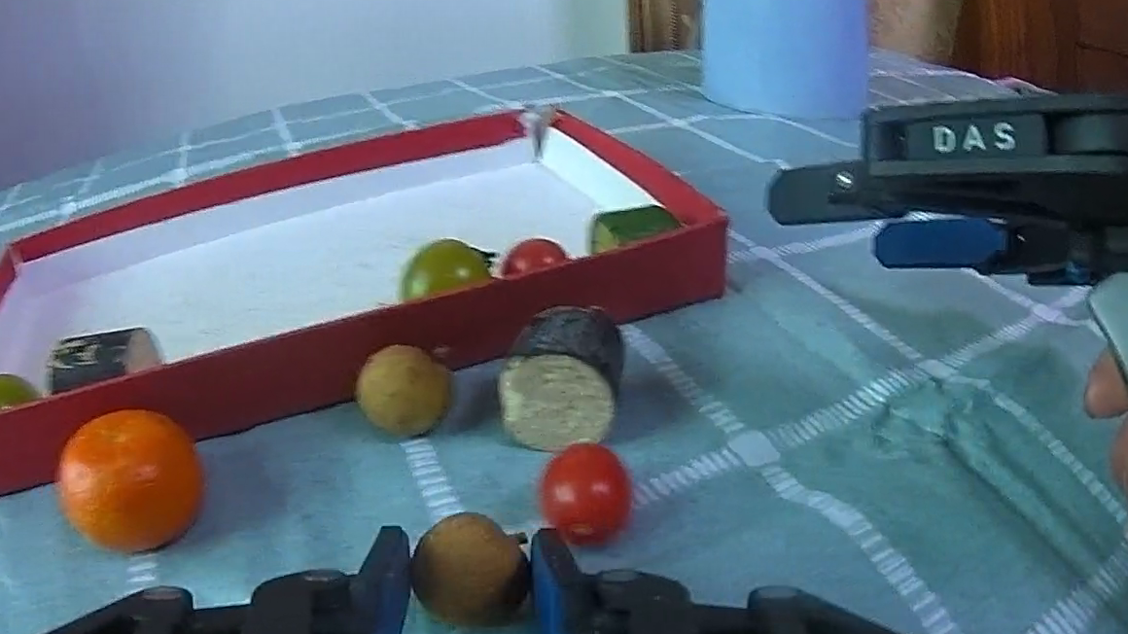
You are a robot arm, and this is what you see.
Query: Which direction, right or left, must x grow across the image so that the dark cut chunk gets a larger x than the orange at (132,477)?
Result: right
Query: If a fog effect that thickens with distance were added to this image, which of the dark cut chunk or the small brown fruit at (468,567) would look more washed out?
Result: the dark cut chunk
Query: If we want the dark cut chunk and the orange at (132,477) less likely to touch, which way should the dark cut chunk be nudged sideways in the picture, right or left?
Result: right
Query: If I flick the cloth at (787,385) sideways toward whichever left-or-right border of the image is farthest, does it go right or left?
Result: left
